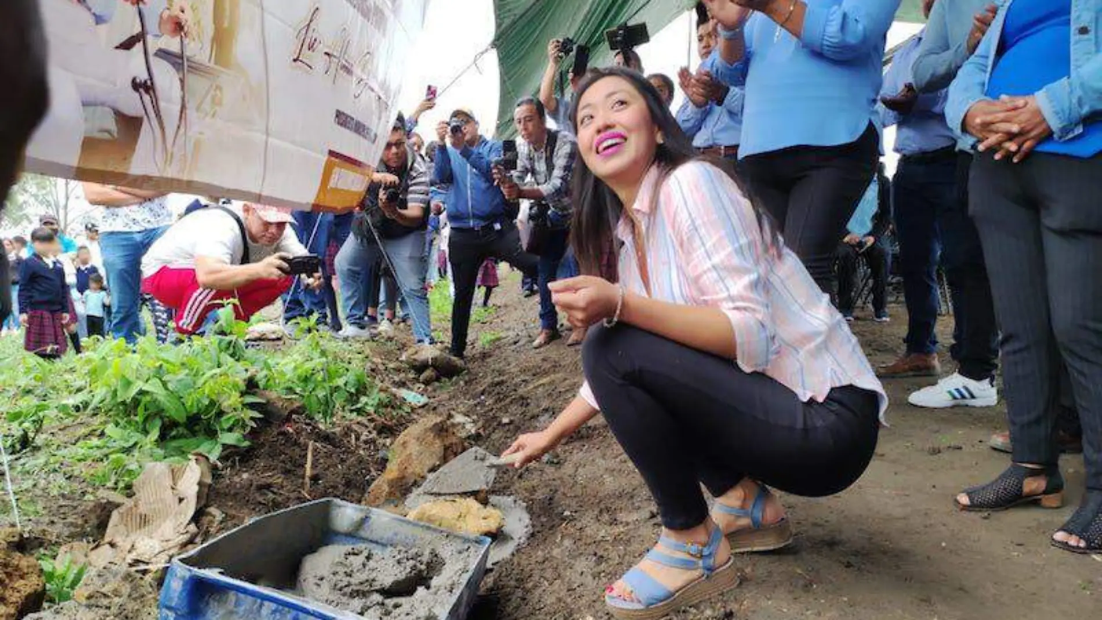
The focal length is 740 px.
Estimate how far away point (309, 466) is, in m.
3.238
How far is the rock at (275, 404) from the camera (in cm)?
349.2
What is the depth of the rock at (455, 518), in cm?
240.0
